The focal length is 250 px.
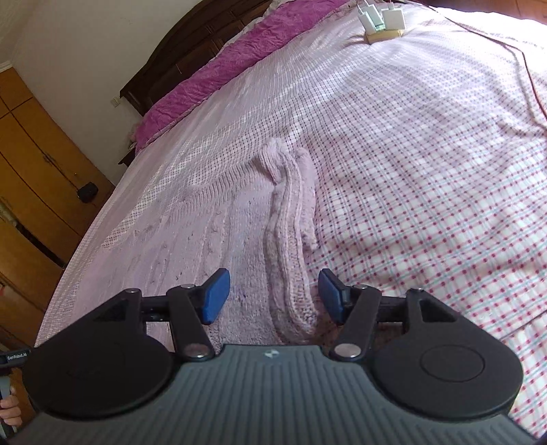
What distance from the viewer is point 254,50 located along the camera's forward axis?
1216mm

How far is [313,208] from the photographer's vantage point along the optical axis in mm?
205

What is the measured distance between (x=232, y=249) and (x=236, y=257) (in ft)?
0.039

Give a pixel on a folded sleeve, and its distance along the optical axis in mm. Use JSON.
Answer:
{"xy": [291, 246], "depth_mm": 180}

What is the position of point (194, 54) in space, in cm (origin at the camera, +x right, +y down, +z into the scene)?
(-61.1, -123.3, 162.7)

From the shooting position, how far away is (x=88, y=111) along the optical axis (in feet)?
6.199

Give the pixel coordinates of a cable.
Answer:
[527,68]

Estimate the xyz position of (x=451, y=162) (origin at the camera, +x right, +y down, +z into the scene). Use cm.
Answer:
(12.8, -3.8, 14.9)

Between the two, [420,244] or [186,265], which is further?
[186,265]

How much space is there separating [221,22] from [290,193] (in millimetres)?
1974

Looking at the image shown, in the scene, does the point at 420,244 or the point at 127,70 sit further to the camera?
the point at 127,70

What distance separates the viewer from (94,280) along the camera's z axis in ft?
1.319

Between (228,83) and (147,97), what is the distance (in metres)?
1.095

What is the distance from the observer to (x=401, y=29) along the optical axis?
1.472 ft

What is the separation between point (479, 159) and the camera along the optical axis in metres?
0.135

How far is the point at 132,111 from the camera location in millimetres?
1966

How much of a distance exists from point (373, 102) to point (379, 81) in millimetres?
56

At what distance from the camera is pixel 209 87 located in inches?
50.48
